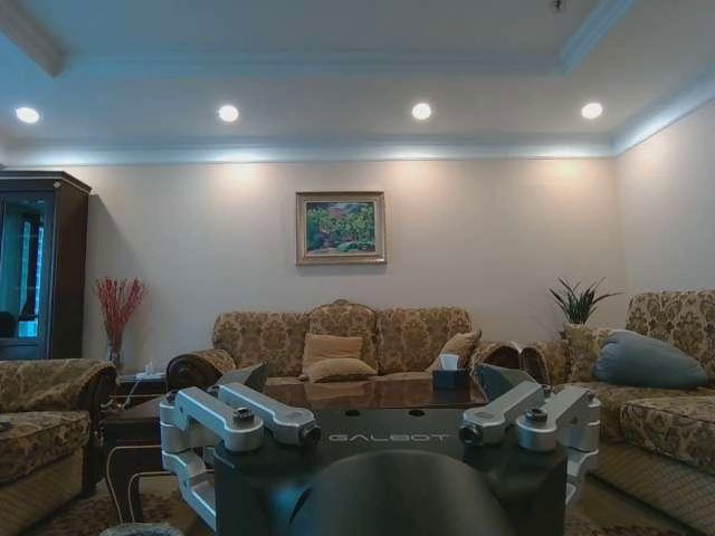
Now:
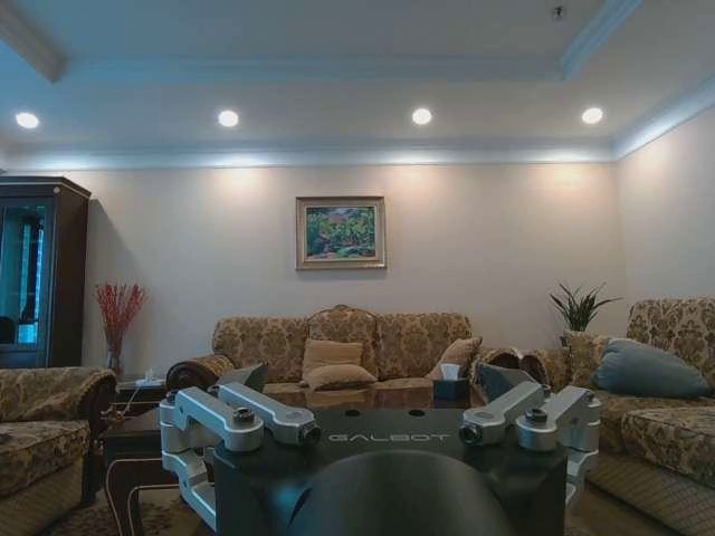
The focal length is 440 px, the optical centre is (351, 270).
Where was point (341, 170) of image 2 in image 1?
[341, 165]
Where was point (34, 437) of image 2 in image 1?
[34, 425]
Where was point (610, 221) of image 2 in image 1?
[610, 216]
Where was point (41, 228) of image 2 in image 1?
[42, 224]
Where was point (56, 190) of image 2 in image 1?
[56, 184]
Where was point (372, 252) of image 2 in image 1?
[372, 247]
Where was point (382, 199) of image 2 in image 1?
[382, 194]
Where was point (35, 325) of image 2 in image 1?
[35, 319]
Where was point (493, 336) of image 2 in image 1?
[492, 330]
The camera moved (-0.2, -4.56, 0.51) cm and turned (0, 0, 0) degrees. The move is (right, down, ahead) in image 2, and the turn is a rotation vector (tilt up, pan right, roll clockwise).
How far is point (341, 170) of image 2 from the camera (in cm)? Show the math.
Match in image 1: (341, 165)
Lens distortion: small
Corrected for the turn = (341, 165) rotated by (0, 0, 0) degrees = (341, 165)
Parallax in y = 165 - 170 = -5 px, too small to triangulate
Estimated depth ~ 403.3 cm
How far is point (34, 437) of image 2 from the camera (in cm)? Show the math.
Match in image 1: (34, 425)
Lens distortion: small
Corrected for the turn = (34, 425) rotated by (0, 0, 0) degrees = (34, 425)
Parallax in y = 425 - 437 = -12 px
Pixels from centre = 425 - 270 = 155 px
Depth = (focal length * move down - pixels from centre * move ahead) / parallax = (440 * (-4.56) - 155 * 0.51) / (-12) = (-2006.4 - 79.05) / (-12) = -2085.45 / (-12) = 173.8 cm
